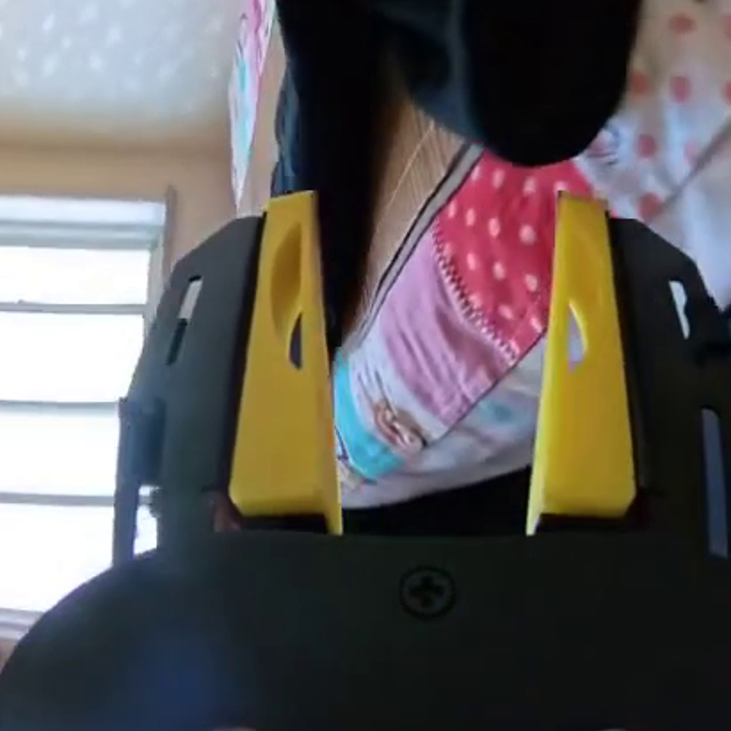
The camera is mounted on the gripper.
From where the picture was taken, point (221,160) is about 196.5 cm away.
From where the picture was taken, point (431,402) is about 30.5 cm away.
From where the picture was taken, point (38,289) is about 184.0 cm away.
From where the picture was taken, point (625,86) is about 12.0 cm away.
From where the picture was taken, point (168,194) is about 187.8 cm away.
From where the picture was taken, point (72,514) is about 160.8 cm away.
